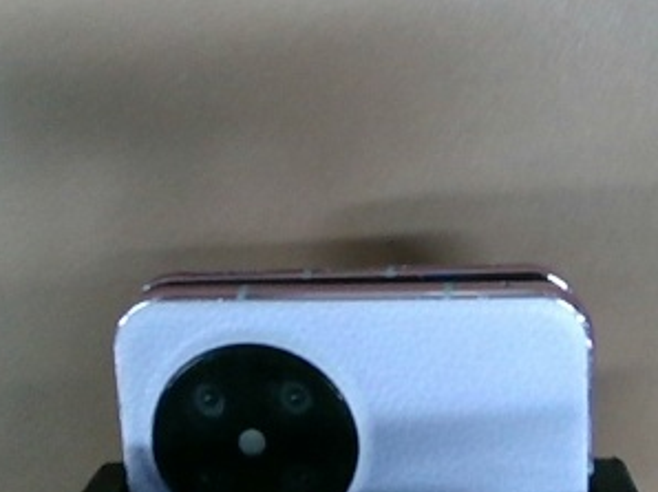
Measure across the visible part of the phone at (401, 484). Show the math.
Real size: about 7.0 cm
Opposite edges: (129, 484), (588, 484)
Apparent size = 588 - 129 = 459 px
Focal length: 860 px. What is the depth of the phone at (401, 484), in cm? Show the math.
Distance from the camera = focal length * real size / apparent size = 860 * 7.0 / 459 = 13.1 cm
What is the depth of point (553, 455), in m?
0.13
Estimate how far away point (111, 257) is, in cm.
16.9
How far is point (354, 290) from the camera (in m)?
0.13
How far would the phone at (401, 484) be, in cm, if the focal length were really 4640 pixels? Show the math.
Distance from the camera = focal length * real size / apparent size = 4640 * 7.0 / 459 = 70.8 cm
